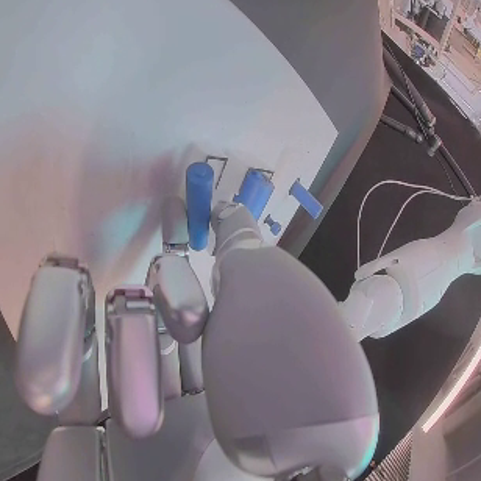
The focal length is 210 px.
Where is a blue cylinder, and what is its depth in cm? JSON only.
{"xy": [256, 189], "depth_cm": 14.2}
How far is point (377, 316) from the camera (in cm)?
28.3
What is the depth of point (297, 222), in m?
0.42
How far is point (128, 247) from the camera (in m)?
0.13
